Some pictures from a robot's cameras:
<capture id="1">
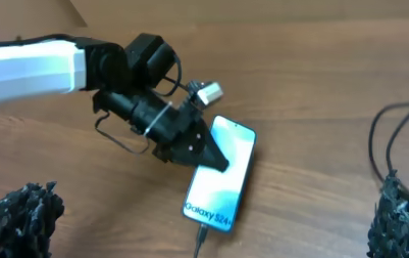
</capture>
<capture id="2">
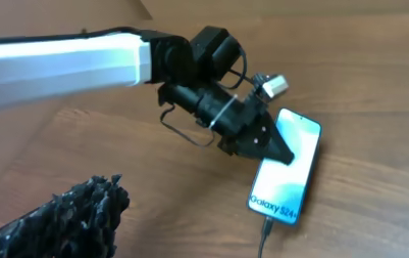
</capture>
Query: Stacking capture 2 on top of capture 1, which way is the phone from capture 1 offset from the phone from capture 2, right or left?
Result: left
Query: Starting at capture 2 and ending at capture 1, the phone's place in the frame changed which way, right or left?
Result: left
